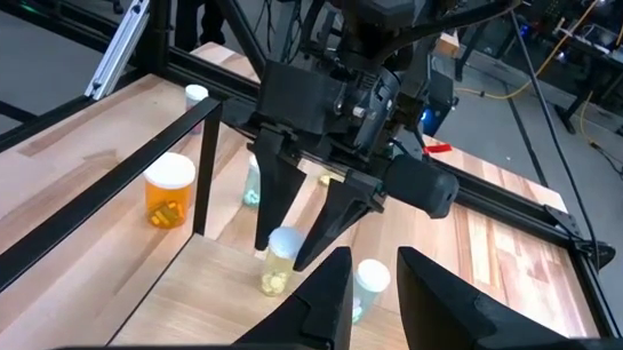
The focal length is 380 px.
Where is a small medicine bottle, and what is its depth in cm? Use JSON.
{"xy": [286, 238], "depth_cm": 27.8}
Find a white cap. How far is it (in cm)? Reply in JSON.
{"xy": [169, 173], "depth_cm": 34.3}
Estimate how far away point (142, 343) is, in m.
0.259
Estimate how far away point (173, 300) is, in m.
0.278
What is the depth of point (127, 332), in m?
0.251
